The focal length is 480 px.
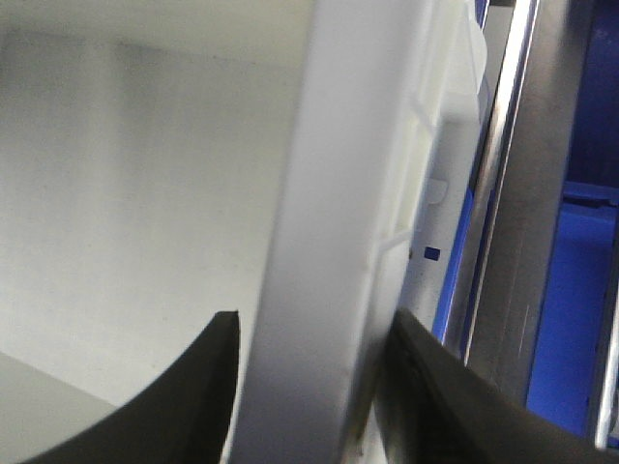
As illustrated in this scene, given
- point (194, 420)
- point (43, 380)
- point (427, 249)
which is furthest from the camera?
point (43, 380)

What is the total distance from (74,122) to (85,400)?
19.6 cm

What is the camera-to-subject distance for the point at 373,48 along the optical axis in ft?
0.242

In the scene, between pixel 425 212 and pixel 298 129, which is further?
pixel 425 212

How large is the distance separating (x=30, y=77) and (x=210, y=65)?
0.153 m

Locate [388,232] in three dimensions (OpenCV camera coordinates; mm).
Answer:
(14, 3, 83)

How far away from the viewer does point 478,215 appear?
0.297 meters

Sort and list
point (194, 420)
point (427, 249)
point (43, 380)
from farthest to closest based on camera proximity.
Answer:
point (43, 380)
point (427, 249)
point (194, 420)

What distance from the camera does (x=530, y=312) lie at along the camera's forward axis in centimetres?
28.2

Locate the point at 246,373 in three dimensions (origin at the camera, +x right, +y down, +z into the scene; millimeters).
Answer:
(-11, 27, 82)

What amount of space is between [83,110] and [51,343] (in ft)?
0.559

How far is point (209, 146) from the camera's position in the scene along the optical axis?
310mm

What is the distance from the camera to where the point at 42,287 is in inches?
13.88

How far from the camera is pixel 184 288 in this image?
1.036 feet

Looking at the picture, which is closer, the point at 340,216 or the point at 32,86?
the point at 340,216

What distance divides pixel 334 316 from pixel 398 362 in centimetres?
2.5

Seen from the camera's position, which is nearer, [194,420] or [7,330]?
[194,420]

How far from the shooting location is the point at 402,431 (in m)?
0.092

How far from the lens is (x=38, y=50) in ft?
1.175

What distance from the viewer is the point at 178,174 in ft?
1.050

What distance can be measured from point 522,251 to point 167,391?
26.1 cm

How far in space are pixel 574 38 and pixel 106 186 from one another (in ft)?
1.098

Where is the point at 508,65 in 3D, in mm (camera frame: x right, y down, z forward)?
(132, -100, 318)
